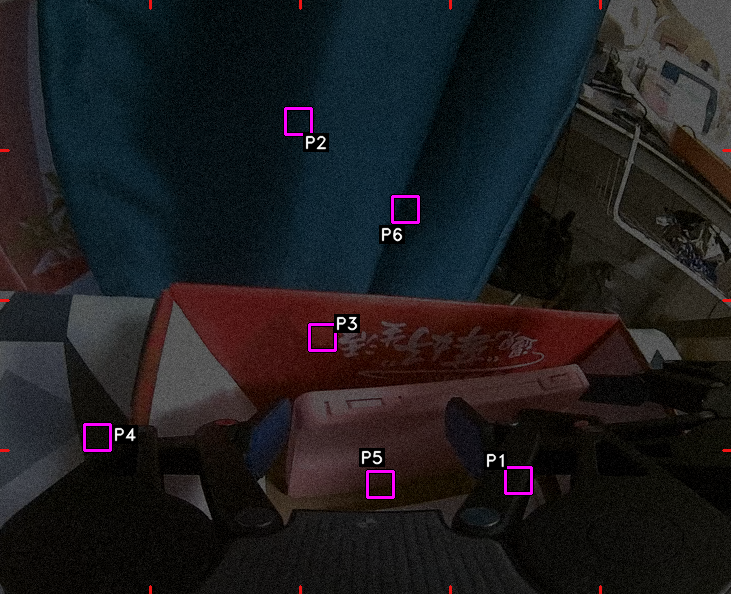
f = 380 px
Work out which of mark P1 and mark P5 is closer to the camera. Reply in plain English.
Between mark P1 and mark P5, the one that comes first in depth is mark P1.
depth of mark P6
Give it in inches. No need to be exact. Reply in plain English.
Seen from the camera, mark P6 lies at a depth of 12 inches.
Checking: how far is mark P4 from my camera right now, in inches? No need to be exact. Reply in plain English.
The camera is separated from mark P4 by 8 inches.
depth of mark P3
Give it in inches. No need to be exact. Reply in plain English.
Relative to the camera, mark P3 sits at a depth of 8 inches.
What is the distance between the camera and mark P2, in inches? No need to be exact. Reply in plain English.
The scene depth at mark P2 is 8 inches.
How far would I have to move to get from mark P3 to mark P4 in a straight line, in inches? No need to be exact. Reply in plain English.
The distance separating mark P3 and mark P4 is roughly 8 inches.
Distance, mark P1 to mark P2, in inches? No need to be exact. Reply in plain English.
A straight line from mark P1 to mark P2 would be 8 inches long.
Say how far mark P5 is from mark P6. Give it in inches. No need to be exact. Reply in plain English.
From mark P5 to mark P6 it is 8 inches.
